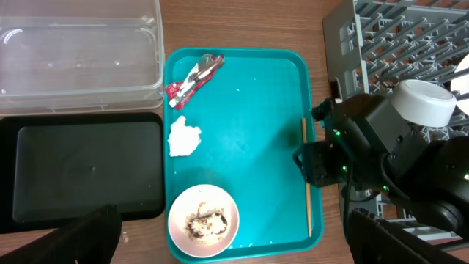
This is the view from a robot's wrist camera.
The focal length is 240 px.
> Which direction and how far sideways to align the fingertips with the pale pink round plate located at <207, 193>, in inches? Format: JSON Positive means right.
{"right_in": -2.0}
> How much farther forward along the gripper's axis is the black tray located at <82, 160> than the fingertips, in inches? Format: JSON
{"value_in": 11.5}
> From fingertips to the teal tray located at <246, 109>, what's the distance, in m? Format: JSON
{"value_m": 0.410}
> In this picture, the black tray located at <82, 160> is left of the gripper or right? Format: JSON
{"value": "left"}
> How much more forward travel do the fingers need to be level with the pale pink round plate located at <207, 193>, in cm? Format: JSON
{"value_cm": 26.8}
